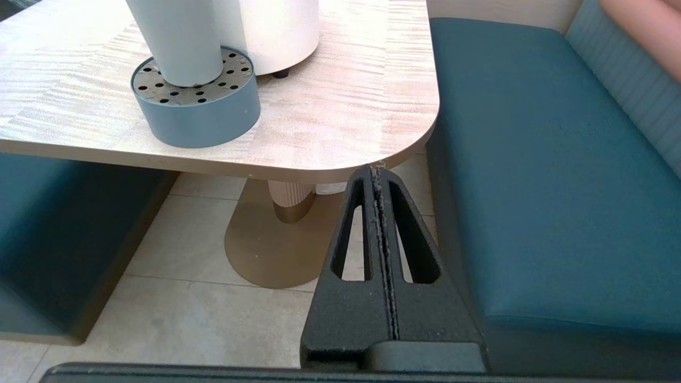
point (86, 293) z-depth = 34 in
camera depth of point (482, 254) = 24 in
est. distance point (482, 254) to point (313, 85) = 17 in
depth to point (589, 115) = 34 in
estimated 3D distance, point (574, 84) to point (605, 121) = 7 in
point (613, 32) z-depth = 41 in
